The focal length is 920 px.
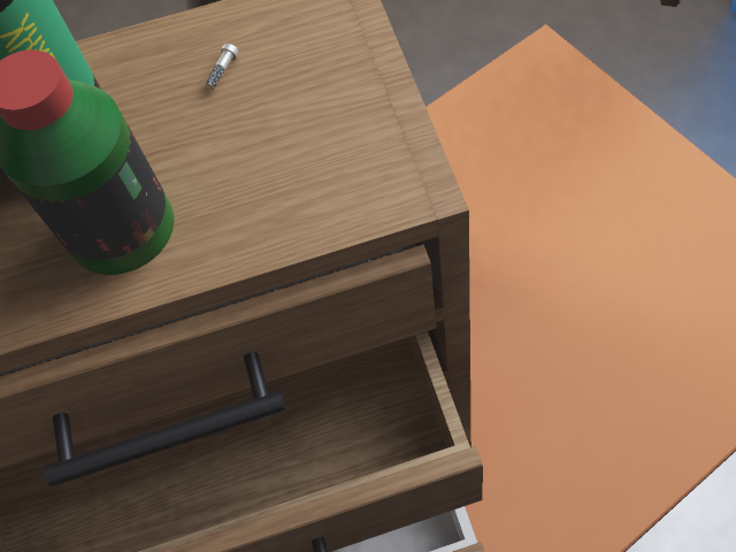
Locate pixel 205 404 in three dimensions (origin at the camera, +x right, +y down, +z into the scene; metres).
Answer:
(-0.110, 0.087, 0.627)

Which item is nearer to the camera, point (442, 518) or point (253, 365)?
point (253, 365)

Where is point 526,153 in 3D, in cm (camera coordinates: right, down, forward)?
(18.7, -14.5, 107.7)

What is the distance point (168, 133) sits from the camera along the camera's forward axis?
0.490 metres

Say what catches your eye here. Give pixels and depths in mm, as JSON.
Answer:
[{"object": "bottle", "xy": [77, 165], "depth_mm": 382}, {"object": "bolt", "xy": [221, 64], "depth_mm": 500}]

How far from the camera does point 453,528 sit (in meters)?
0.766

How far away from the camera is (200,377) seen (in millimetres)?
493

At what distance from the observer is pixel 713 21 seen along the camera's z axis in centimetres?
201.4

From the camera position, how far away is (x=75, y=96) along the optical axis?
1.247 ft

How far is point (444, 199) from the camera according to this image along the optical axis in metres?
0.453

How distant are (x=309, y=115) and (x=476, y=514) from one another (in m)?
0.528

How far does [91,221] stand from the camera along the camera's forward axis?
0.410 metres

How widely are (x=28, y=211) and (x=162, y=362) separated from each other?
105mm

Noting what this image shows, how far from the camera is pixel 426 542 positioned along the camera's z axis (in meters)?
0.763

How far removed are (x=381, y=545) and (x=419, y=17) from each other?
5.160 feet

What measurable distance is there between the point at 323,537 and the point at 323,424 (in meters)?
0.092

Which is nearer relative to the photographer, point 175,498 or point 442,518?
point 175,498
